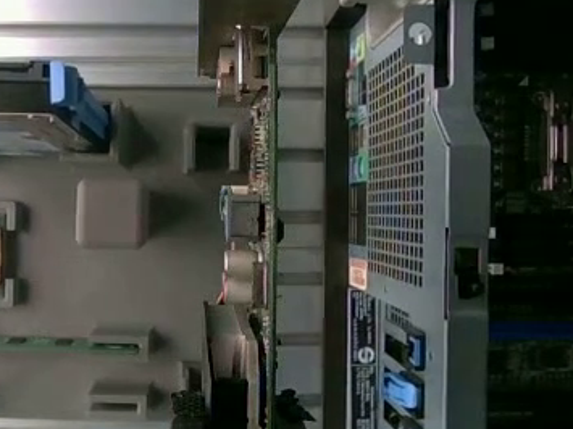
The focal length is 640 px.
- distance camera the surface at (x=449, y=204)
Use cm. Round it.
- That's 25cm.
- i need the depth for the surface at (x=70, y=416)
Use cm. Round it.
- Roughly 39cm.
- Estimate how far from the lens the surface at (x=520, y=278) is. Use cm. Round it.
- It's 42cm away.
